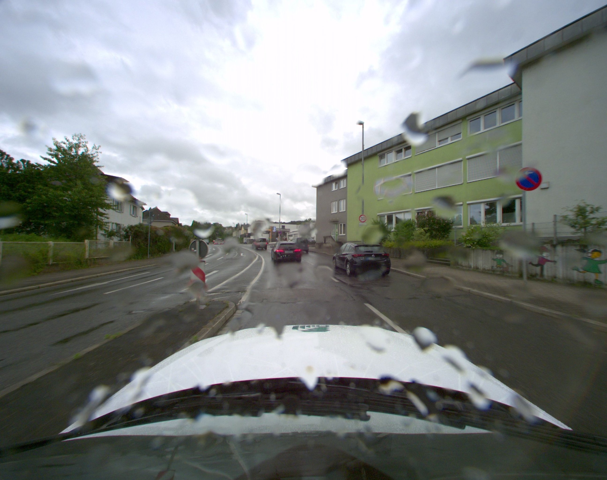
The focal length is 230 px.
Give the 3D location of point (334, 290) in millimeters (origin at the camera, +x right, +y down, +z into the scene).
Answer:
(819, 1536, 6852)

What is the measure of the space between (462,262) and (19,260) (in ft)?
64.8

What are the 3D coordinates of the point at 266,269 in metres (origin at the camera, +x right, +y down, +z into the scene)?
(-2.19, 1.62, 11.93)

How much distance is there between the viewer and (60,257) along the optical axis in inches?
454

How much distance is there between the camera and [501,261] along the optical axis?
8661 mm

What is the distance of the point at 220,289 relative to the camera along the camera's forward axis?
496 centimetres

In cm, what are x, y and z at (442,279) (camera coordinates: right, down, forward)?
(470, 140, 794)

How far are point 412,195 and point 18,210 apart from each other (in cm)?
2674

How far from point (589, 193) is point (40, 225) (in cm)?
3121

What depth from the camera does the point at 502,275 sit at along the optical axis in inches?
331

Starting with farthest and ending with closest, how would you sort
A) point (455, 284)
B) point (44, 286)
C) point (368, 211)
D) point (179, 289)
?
point (368, 211) > point (44, 286) > point (455, 284) > point (179, 289)

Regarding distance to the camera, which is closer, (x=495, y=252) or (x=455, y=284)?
(x=455, y=284)

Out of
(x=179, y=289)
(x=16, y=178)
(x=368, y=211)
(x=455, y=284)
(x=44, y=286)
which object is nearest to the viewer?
(x=179, y=289)

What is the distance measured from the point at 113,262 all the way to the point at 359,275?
1582cm

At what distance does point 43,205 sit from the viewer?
14.2 metres

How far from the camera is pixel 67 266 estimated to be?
11722 mm

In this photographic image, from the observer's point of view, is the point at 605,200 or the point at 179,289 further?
the point at 605,200

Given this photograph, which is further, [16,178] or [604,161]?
[16,178]

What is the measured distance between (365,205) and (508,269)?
16.5 meters

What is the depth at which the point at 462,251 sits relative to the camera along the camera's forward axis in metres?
10.6

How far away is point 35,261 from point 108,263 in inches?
165

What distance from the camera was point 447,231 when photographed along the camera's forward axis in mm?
15952

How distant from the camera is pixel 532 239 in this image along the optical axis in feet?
37.4
